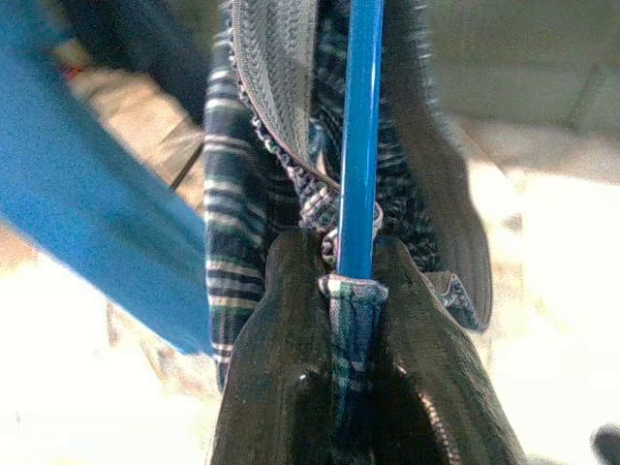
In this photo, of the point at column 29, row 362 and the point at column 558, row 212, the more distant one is the point at column 29, row 362.
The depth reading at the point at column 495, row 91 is 83.0 cm.
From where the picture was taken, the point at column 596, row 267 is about 75.8 cm away.
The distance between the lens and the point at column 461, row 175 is 16.0 cm.
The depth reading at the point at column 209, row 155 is 11.8 cm.
